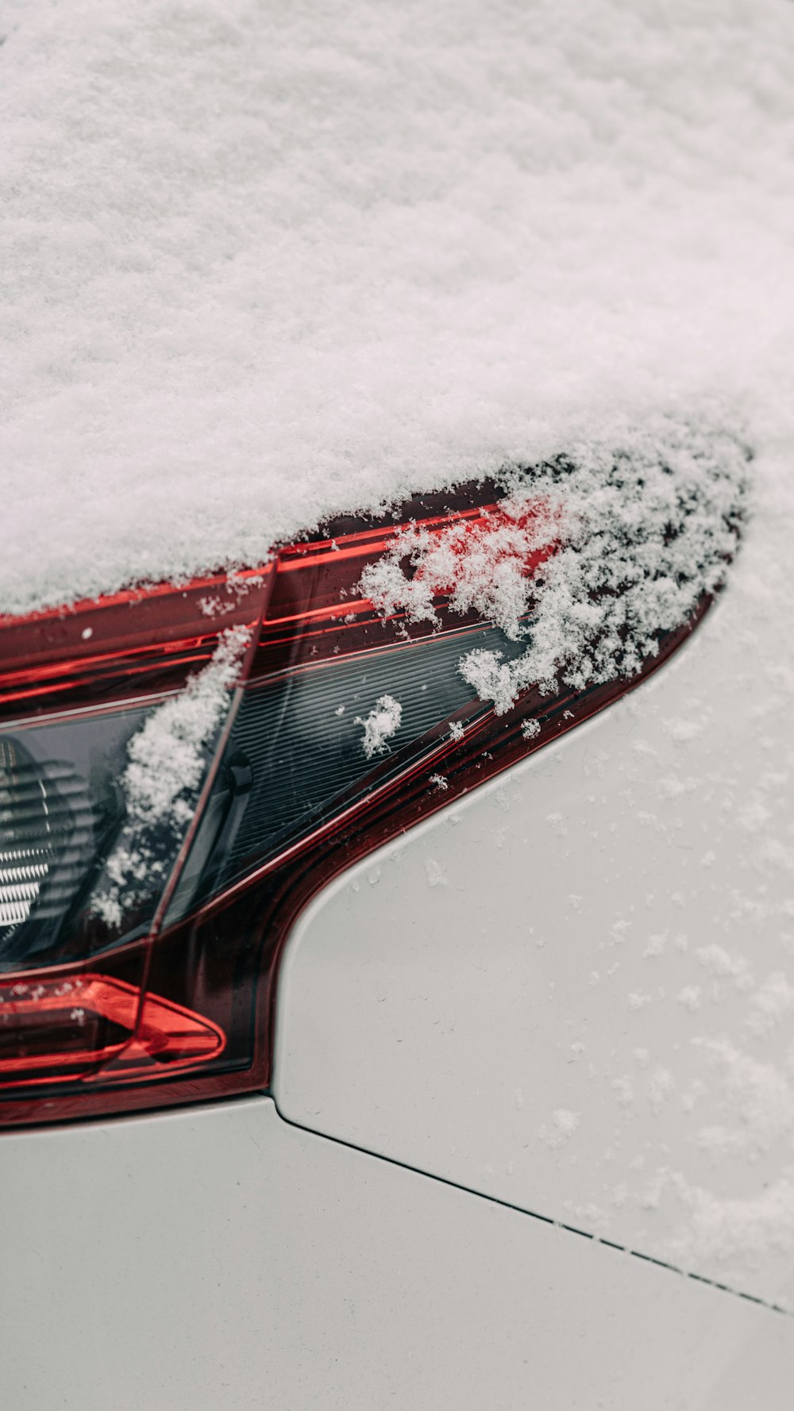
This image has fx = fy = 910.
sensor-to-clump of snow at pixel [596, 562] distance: 0.419 m
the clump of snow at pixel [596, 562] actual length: 0.177 m
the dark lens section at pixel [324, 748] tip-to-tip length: 0.182 m
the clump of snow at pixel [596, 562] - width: 0.104 m
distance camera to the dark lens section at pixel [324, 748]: 0.385 m
